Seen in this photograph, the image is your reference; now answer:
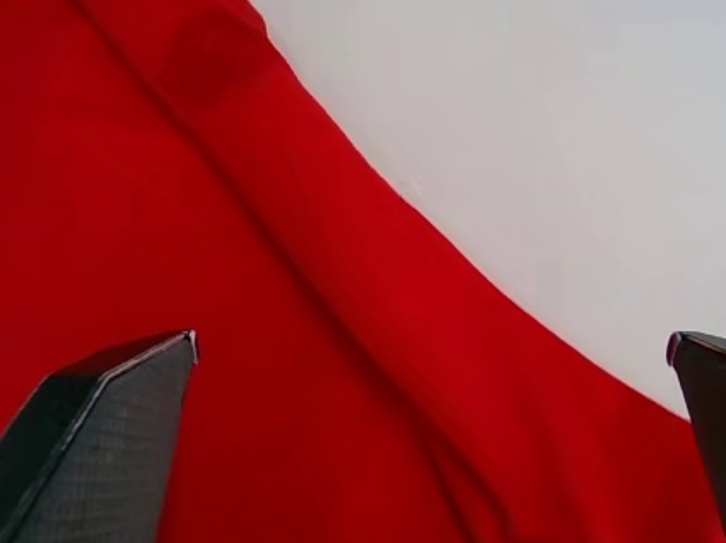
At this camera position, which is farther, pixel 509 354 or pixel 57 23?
pixel 57 23

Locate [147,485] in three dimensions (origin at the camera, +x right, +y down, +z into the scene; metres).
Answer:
(-0.027, 0.027, 0.083)

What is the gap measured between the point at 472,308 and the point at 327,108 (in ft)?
0.30

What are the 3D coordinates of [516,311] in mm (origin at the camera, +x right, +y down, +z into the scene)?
(34, 9, 148)

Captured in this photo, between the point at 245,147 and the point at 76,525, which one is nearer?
the point at 76,525

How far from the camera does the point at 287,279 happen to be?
0.524 ft

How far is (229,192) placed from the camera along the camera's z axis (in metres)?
0.18

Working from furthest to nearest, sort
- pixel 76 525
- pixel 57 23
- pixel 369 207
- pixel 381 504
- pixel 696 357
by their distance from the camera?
1. pixel 57 23
2. pixel 369 207
3. pixel 381 504
4. pixel 696 357
5. pixel 76 525

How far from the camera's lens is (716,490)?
85 millimetres

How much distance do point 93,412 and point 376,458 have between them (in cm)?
6.7

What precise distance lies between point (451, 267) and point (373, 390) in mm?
38

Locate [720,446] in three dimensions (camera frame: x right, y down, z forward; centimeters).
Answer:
(4.7, 2.3, 8.4)

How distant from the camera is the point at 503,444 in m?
0.12

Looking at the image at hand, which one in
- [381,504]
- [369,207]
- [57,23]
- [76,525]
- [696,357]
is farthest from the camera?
[57,23]

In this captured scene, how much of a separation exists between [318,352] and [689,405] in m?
0.07

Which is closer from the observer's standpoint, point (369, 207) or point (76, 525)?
point (76, 525)

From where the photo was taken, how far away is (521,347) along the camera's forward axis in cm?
14.0

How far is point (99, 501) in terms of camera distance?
0.230 feet

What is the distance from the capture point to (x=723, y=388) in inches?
3.27

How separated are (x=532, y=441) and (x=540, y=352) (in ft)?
0.07

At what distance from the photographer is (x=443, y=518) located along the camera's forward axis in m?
0.12

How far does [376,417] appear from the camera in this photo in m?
0.13

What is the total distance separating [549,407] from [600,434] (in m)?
0.01
